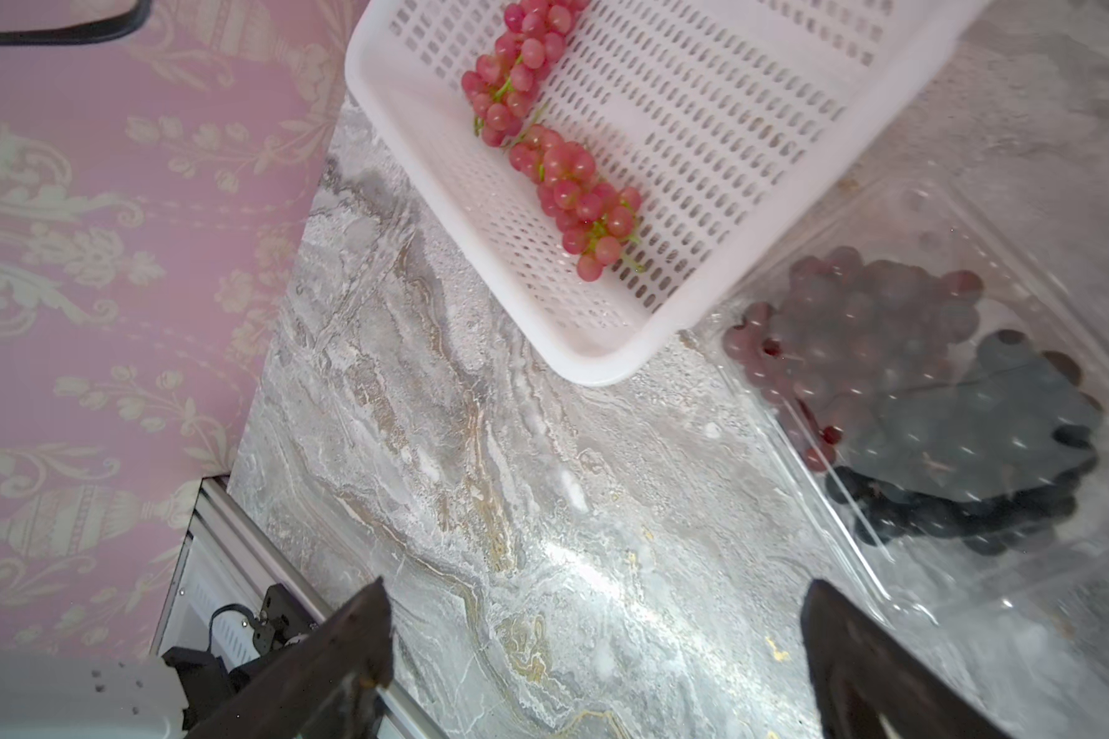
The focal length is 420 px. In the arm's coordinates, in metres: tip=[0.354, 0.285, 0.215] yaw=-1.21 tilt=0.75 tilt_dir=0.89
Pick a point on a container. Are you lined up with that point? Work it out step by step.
Container: pixel (977, 445)
Where the gripper would land, going straight down: (723, 500)
Offset right in the image ≈ 0.116 m
Offset up in the image ≈ 0.034 m
Image right, in the arm's axes = (cos(yaw), sin(yaw)) = (cos(-1.21), sin(-1.21)) = (0.353, -0.936)
Image up, in the arm's axes = (-sin(yaw), cos(yaw)) = (0.936, 0.353)
Move = offset right × image right + offset up × image up = 0.116 × (0.353, -0.936) + 0.034 × (0.936, 0.353) = (0.073, -0.097) m
New position = tip + move = (0.354, 0.285) + (0.073, -0.097) = (0.427, 0.188) m
Distance to move = √(0.073² + (-0.097)²) = 0.121 m
Lined up (within 0.02 m)? 0.121 ≥ 0.02, so no
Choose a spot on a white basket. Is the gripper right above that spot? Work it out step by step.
White basket: pixel (723, 102)
Where the gripper would land, going straight down: (723, 500)
Offset right in the image ≈ 0.015 m
Offset up in the image ≈ 0.260 m
Image right, in the arm's axes = (cos(yaw), sin(yaw)) = (cos(-1.21), sin(-1.21)) = (0.353, -0.936)
Image up, in the arm's axes = (-sin(yaw), cos(yaw)) = (0.936, 0.353)
Move = offset right × image right + offset up × image up = 0.015 × (0.353, -0.936) + 0.260 × (0.936, 0.353) = (0.249, 0.078) m
New position = tip + move = (0.354, 0.285) + (0.249, 0.078) = (0.603, 0.363) m
Distance to move = √(0.249² + 0.078²) = 0.261 m
Lined up (within 0.02 m)? 0.261 ≥ 0.02, so no
